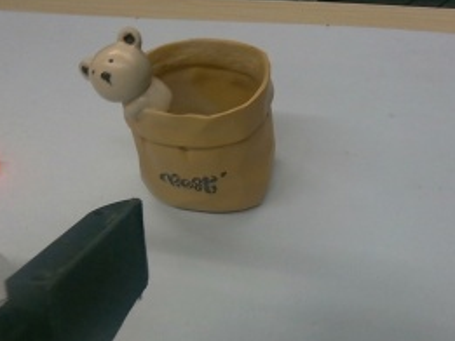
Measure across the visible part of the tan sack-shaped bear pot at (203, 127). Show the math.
Actual size ≈ 9.2 cm
Opposite edges: (166, 201), (186, 40)
Size in the image = √((186 − 166)² + (201 − 40)²) = 162 px
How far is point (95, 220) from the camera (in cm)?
8.2
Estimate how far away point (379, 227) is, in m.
0.217
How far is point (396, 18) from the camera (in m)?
0.397
